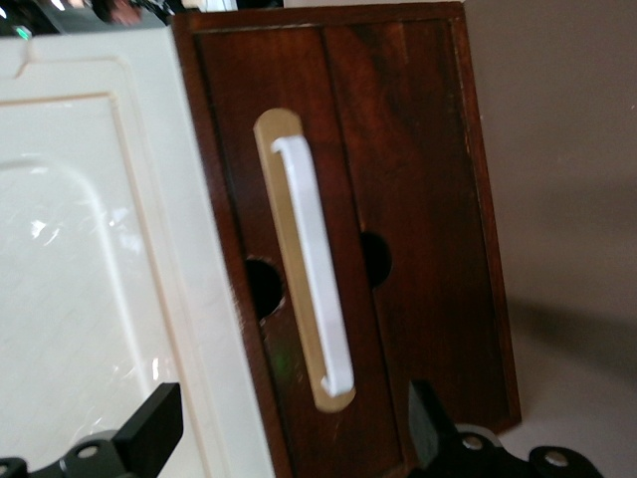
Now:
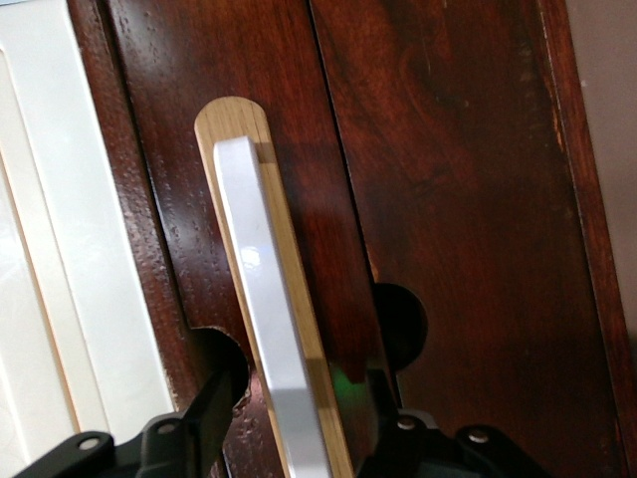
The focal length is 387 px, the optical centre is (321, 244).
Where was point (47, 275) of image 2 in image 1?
[148, 220]
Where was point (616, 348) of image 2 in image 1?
[496, 274]
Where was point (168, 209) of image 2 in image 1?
[235, 179]
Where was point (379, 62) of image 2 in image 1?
[368, 94]
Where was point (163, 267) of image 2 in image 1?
[231, 216]
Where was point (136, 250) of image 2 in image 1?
[214, 204]
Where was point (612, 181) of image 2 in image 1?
[495, 175]
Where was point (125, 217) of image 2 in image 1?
[207, 182]
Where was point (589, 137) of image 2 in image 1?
[483, 149]
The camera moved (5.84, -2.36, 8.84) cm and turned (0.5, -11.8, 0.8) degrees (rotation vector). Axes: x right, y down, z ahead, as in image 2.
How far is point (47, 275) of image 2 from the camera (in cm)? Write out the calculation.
In image 1: (148, 220)
Lens distortion: small
With the camera's turn undone = (148, 220) rotated by (-0.5, 11.8, -0.8) degrees = (237, 227)
Parallax in x = 237 - 47 = 190 px
Pixels from centre = 237 - 321 = -84 px
Depth = (focal length · move right - pixels from centre · move ahead) / parallax = (387 · 5.84 - (-84) · 8.84) / 190 = (2260.08 - (-742.56)) / 190 = 3002.64 / 190 = 15.8 cm
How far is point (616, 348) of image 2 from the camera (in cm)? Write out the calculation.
In image 1: (496, 274)
Lens distortion: small
With the camera's turn undone = (496, 274) rotated by (-0.5, 11.8, -0.8) degrees = (604, 278)
Parallax in y = 278 - 348 = -70 px
Pixels from centre = 278 - 244 = 34 px
Depth = (focal length · move down - pixels from centre · move ahead) / parallax = (387 · (-2.36) - 34 · 8.84) / (-70) = (-913.32 - 300.56) / (-70) = -1213.88 / (-70) = 17.3 cm
